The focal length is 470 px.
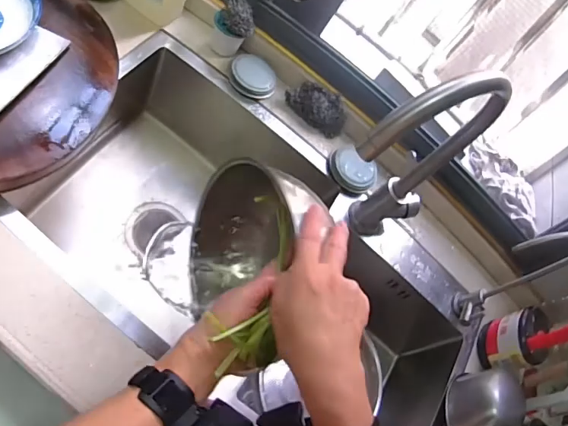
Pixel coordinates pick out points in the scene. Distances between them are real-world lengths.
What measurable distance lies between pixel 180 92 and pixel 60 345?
48.0cm

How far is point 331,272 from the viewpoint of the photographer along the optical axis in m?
0.369

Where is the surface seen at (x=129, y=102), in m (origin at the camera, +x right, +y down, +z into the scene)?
(-0.266, -0.195, 0.774)

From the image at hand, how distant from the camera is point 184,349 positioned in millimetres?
374

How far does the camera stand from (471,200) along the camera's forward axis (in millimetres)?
772

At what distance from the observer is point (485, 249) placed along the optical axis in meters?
0.787

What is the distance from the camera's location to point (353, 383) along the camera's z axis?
34.2 cm

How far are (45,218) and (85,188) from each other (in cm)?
8.6

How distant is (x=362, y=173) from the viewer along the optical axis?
743 millimetres

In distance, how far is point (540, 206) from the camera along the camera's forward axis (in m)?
0.885

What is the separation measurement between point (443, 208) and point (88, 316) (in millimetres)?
592

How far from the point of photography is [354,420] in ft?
1.080

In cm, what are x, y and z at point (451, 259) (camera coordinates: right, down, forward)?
(29.9, 8.2, 78.6)

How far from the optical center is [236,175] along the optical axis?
1.872 ft

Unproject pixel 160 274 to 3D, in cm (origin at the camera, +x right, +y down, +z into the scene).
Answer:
(-15.5, 7.9, 57.4)
